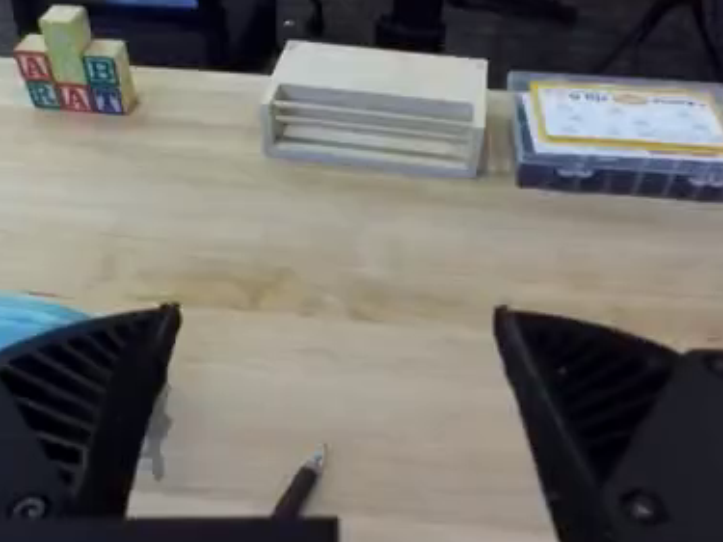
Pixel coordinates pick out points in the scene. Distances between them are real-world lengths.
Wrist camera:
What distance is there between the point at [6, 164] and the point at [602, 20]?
2.600 m
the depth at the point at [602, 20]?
2.711 m
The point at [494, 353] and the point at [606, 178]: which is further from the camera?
the point at [606, 178]
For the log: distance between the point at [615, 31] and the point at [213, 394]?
2.629 m
